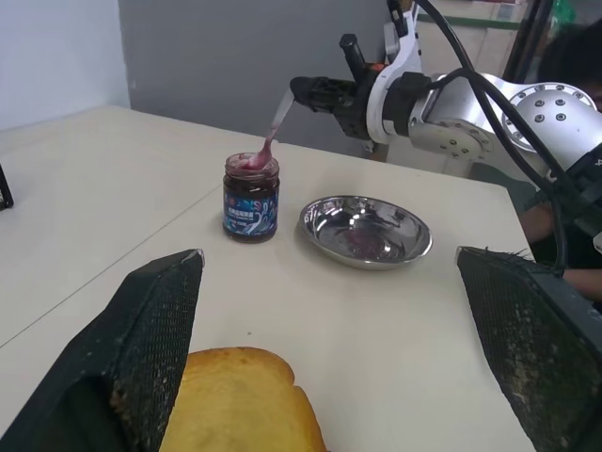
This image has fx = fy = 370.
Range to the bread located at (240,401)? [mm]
about 201 mm
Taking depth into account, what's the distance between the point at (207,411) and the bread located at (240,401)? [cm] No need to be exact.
about 2 cm
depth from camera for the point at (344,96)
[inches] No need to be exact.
about 13 in
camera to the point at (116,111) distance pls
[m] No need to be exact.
about 0.76 m
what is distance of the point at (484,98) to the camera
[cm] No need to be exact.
about 24 cm
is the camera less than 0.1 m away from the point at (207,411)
no
